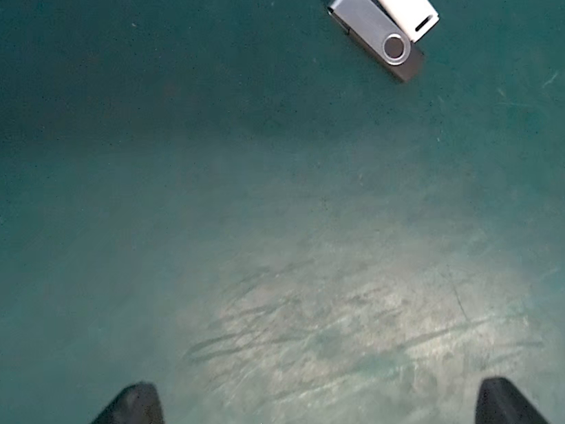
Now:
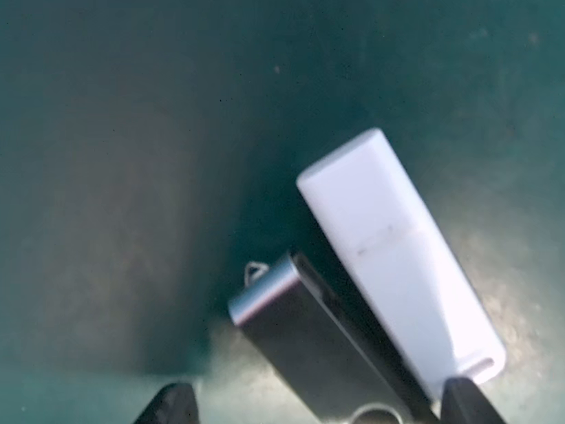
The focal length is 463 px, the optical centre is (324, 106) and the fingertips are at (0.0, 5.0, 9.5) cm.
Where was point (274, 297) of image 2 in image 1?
out of view
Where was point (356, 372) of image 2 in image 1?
[383, 23]
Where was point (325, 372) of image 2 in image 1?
[371, 24]
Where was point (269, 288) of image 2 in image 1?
out of view
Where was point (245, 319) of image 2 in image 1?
[335, 6]
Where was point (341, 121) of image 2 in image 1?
out of view
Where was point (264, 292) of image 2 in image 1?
out of view
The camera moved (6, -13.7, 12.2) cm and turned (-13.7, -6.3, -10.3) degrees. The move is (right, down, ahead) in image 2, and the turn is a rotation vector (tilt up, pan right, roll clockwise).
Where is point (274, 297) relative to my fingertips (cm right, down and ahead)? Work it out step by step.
Same point in image 1: out of view, so can't triangulate
Estimated depth ≈ 9.2 cm
Right of the camera ≈ -1.0 cm
Down from the camera ≈ 3.5 cm
Offset = (right, down, depth) - fingertips = (-1.0, 3.5, 9.2) - (0.0, 5.0, 9.5) = (-1.0, -1.5, -0.3) cm
Between the fingers? maybe
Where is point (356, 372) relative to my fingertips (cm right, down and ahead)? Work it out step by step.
Same point in image 1: (383, 23)
Lens distortion: small
Corrected for the turn = (383, 23) rotated by (13.7, 6.3, 10.3) degrees = (468, -83)
Parallax in y = -83 - 372 = -455 px
Pixels from centre = -83 - 106 = -189 px
Depth = (focal length · move down - pixels from centre · move ahead) / parallax = (463 · (-13.7) - (-189) · 12.2) / (-455) = (-6343.1 - (-2305.8)) / (-455) = -4037.3 / (-455) = 8.9 cm
Right of the camera ≈ 0.6 cm
Down from the camera ≈ 4.8 cm
Offset = (right, down, depth) - fingertips = (0.6, 4.8, 8.9) - (0.0, 5.0, 9.5) = (0.6, -0.2, -0.6) cm
Between the fingers? yes
